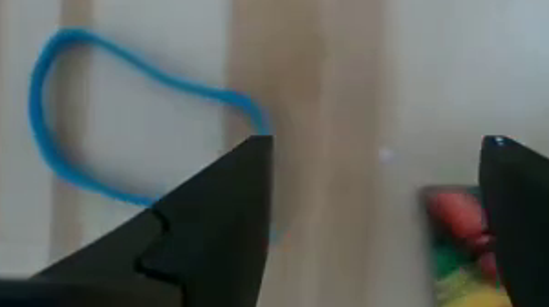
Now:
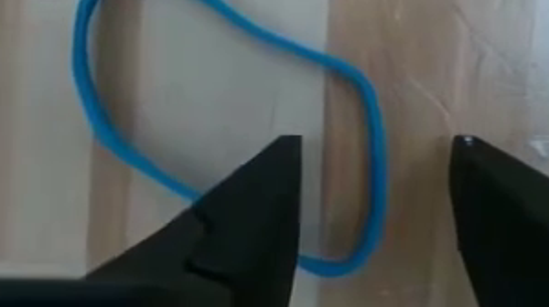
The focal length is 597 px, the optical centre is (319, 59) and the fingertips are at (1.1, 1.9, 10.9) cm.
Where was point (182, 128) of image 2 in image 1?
[118, 157]
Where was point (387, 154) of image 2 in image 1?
[273, 165]
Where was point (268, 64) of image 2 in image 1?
[181, 103]
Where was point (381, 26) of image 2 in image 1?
[268, 68]
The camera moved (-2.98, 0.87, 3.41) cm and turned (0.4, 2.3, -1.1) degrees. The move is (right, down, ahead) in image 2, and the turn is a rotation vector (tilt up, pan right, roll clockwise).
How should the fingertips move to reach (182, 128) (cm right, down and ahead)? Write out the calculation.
Match in image 1: (118, 157)
Lens distortion: small
Without the rotation = (118, 157) rotated by (-0.4, -2.3, 1.1) degrees = (89, 159)
Shift in x = 89 - 182 = -93 px
Pixels from centre = 89 - 319 = -230 px
Depth = (focal length * move right - pixels from centre * move ahead) / shift = (597 * (-2.98) - (-230) * 3.41) / (-93) = (-1779.06 - (-784.3)) / (-93) = -994.76 / (-93) = 10.7 cm
Right of the camera = (x - centre x) * depth / focal length = (182 - 319) * 10.7 / 597 = -2.5 cm
Down from the camera = (y - centre y) * depth / focal length = (128 - 59) * 10.7 / 597 = 1.2 cm
From the fingertips = (right, down, depth) - fingertips = (-2.5, 1.2, 10.7) - (1.1, 1.9, 10.9) = (-3.6, -0.7, -0.2) cm
Between the fingers? maybe
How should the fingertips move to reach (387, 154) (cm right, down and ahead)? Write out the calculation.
Match in image 1: (273, 165)
Lens distortion: small
Without the rotation = (273, 165) rotated by (-0.4, -2.3, 1.1) degrees = (247, 169)
Shift in x = 247 - 387 = -140 px
Pixels from centre = 247 - 319 = -72 px
Depth = (focal length * move right - pixels from centre * move ahead) / shift = (597 * (-2.98) - (-72) * 3.41) / (-140) = (-1779.06 - (-245.52)) / (-140) = -1533.54 / (-140) = 11.0 cm
Right of the camera = (x - centre x) * depth / focal length = (387 - 319) * 11.0 / 597 = 1.3 cm
Down from the camera = (y - centre y) * depth / focal length = (154 - 59) * 11.0 / 597 = 1.8 cm
From the fingertips = (right, down, depth) - fingertips = (1.3, 1.8, 11.0) - (1.1, 1.9, 10.9) = (0.2, -0.1, 0.1) cm
Between the fingers? yes
